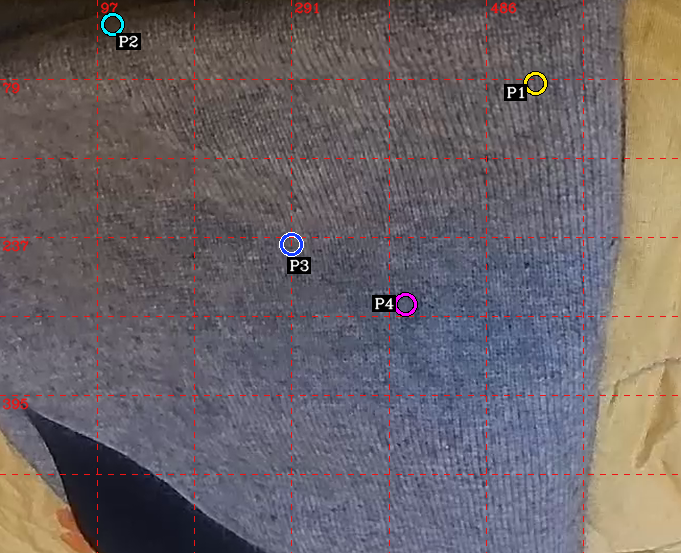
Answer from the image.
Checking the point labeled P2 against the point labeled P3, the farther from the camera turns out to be the point labeled P3.
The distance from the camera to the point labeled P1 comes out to 131 millimetres.
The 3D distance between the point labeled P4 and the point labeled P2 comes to 88 millimetres.
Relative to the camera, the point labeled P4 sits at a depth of 177 millimetres.
